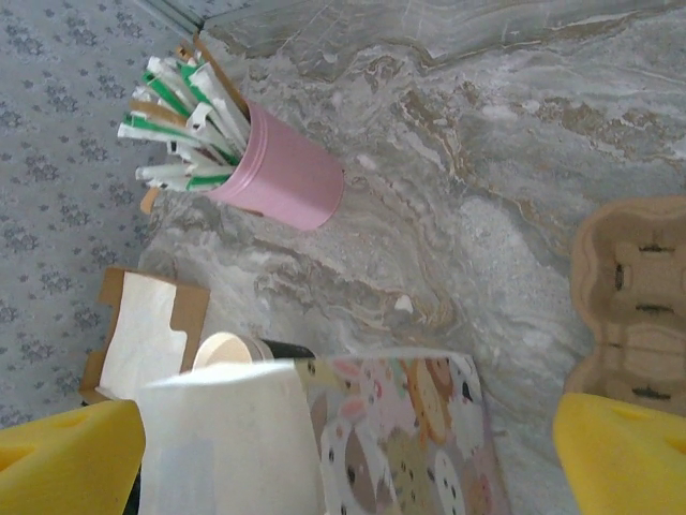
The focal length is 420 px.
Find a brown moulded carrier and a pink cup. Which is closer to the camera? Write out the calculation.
Brown moulded carrier: pixel (629, 247), depth ≈ 32.1 cm
Pink cup: pixel (286, 179), depth ≈ 44.2 cm
Comparison: 32.1 < 44.2
Closer to the camera: brown moulded carrier
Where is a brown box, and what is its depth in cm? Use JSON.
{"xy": [191, 300], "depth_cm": 59.3}
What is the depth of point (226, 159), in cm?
39.9
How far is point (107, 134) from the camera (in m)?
0.729
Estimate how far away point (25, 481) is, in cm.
6.2
